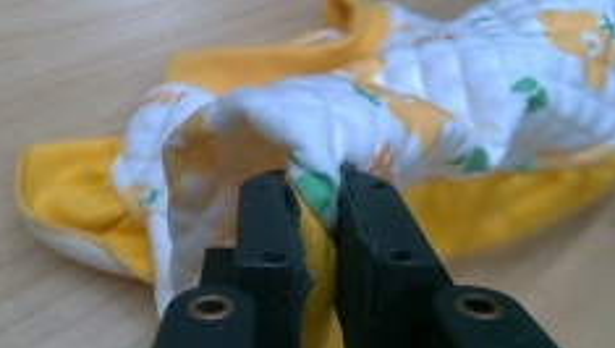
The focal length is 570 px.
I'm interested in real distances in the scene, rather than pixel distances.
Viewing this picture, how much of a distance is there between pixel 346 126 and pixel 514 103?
6.4 centimetres

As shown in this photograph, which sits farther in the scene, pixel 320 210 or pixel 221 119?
pixel 221 119

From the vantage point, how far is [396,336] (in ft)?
0.25

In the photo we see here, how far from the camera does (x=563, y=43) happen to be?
6.92 inches

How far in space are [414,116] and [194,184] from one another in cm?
5.7

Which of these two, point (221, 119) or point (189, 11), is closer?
point (221, 119)

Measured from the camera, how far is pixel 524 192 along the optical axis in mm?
190

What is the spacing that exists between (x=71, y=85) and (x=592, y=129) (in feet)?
0.62

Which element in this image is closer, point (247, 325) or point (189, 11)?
point (247, 325)

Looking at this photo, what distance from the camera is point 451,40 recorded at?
178 mm

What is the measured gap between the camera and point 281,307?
0.249 feet

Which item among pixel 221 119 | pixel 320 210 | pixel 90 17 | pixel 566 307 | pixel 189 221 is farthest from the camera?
pixel 90 17

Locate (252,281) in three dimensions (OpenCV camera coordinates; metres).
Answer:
(-0.008, 0.014, 0.075)

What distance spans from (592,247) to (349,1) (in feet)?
0.48

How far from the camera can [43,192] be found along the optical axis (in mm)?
173

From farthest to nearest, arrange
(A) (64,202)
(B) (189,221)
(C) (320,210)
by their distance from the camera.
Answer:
(A) (64,202) → (B) (189,221) → (C) (320,210)

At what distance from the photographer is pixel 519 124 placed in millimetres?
163

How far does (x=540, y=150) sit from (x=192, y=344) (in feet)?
0.48

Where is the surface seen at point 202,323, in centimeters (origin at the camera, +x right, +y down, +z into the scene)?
(-1.3, 1.8, 6.7)

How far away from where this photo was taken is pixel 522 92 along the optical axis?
161 millimetres

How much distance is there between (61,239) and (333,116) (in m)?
0.10

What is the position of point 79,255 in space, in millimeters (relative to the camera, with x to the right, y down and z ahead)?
(-71, 25, 171)

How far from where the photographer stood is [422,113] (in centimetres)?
13.2
